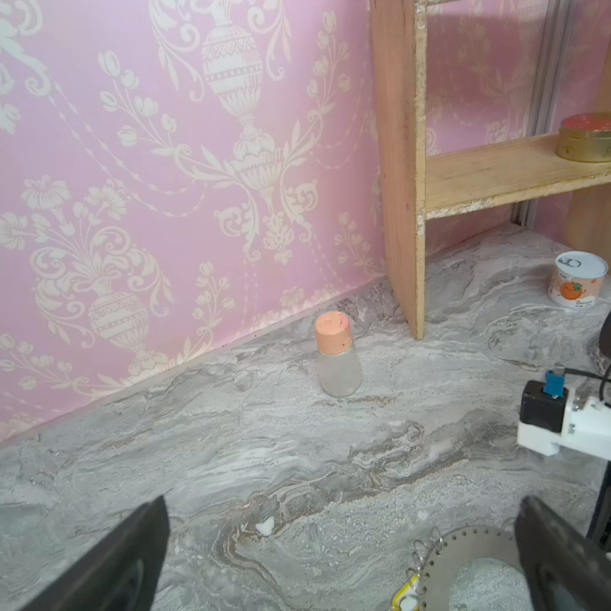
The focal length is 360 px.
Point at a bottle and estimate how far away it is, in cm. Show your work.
Location: (339, 370)
Endpoints: (325, 312), (345, 396)
Apparent size = sqrt((345 - 325)**2 + (396 - 312)**2) = 86 px
Real size ~ 12.3 cm
Distance = focal length * real size / apparent size = 360 * 12.3 / 86 = 51.5 cm
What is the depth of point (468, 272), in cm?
73.3
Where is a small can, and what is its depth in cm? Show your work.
Location: (577, 279)
Endpoints: (571, 307), (584, 252)
Apparent size = sqrt((584 - 571)**2 + (307 - 252)**2) = 57 px
Real size ~ 9.2 cm
Distance = focal length * real size / apparent size = 360 * 9.2 / 57 = 58.1 cm
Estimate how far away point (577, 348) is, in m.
0.54
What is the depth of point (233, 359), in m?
0.64
